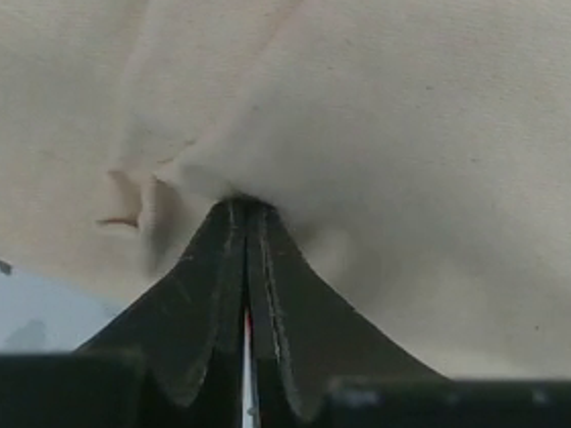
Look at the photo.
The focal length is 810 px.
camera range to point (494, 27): 0.121 meters
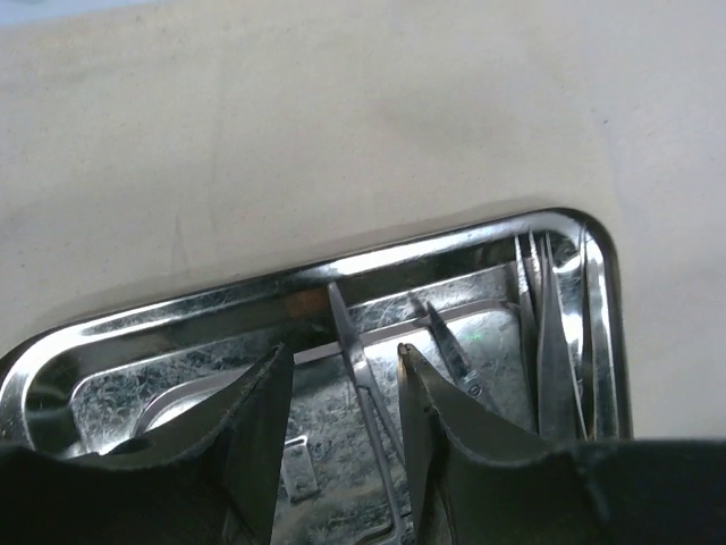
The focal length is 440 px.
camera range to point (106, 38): 0.141 meters
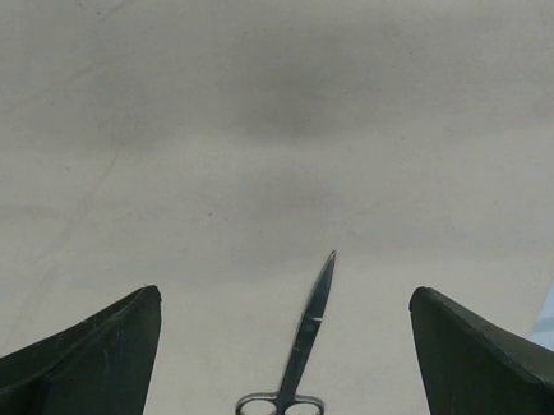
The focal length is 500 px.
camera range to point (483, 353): 0.091 meters
